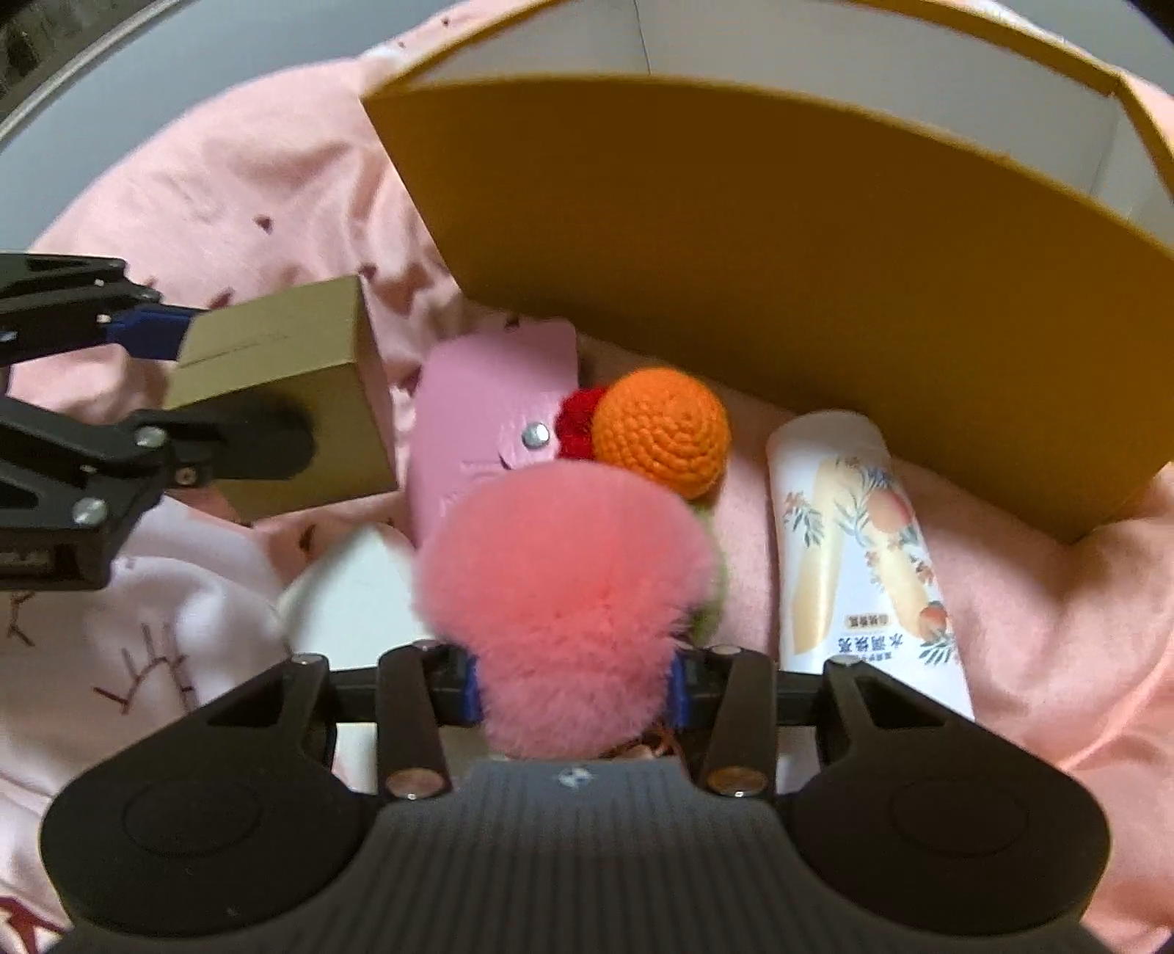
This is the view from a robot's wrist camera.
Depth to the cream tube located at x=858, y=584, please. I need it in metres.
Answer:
About 0.130 m
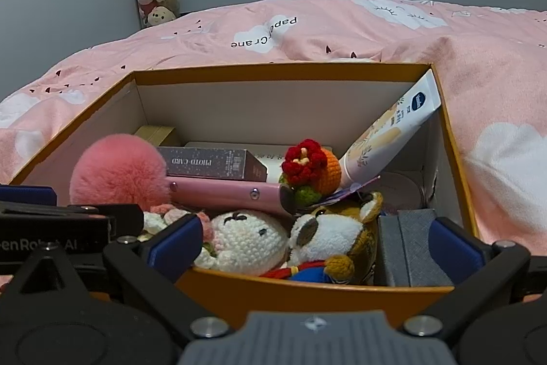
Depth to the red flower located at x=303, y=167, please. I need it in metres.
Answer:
About 0.261 m
